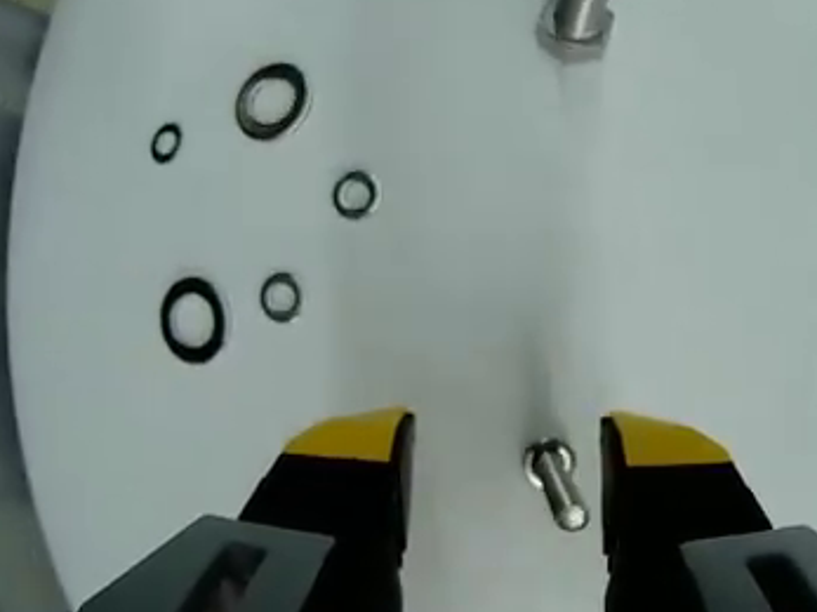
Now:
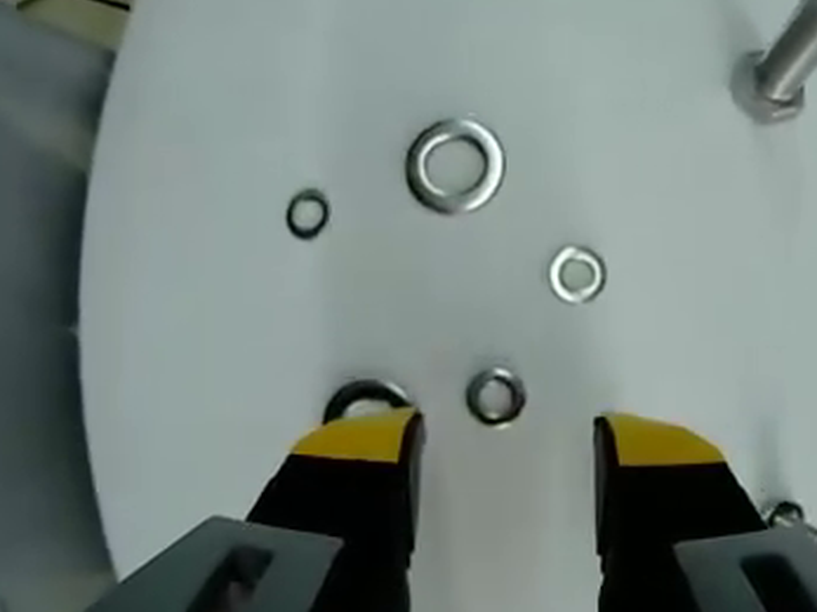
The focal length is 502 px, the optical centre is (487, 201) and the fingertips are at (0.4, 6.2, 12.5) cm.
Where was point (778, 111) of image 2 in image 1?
[575, 49]
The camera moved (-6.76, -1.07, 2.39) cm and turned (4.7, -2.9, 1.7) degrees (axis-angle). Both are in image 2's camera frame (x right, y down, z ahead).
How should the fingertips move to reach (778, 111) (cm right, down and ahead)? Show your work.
In image 1: (575, 49)
Lens distortion: too large to triangulate
Depth: about 16.8 cm
Right of the camera: about 11.2 cm
Down from the camera: about -3.5 cm
Offset = (right, down, depth) - fingertips = (11.2, -3.5, 16.8) - (0.4, 6.2, 12.5) = (10.8, -9.7, 4.3) cm
Would the fingertips close on that exact spot? no
